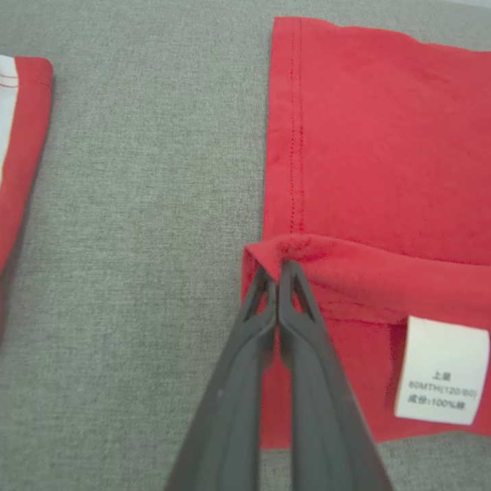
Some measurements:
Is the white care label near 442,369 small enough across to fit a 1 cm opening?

no

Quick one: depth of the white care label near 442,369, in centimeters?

10 cm

